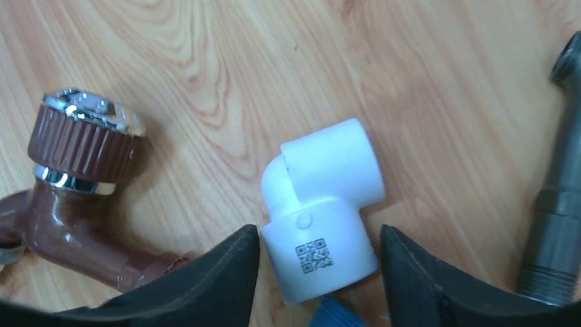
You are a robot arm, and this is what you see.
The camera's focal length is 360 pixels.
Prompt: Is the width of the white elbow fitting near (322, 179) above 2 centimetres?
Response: Yes.

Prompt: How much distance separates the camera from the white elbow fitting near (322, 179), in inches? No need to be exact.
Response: Depth: 5 inches.

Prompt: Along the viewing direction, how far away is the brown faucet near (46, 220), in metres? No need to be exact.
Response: Somewhere near 0.14 metres.

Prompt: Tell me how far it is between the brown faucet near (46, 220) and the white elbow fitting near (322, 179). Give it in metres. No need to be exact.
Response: Around 0.11 metres, point to point.

